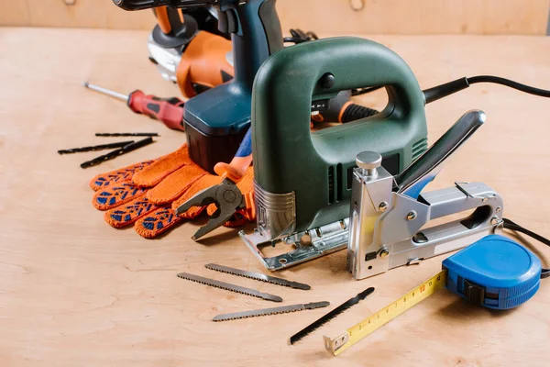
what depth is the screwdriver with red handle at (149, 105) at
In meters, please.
1.164 meters
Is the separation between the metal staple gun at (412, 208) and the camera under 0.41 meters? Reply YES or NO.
NO
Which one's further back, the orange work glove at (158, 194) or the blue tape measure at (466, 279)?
the orange work glove
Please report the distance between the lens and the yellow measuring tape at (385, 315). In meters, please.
0.794 meters
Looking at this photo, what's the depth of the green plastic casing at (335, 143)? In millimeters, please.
873 millimeters
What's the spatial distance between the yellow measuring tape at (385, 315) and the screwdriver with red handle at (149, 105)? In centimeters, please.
49.6 centimeters
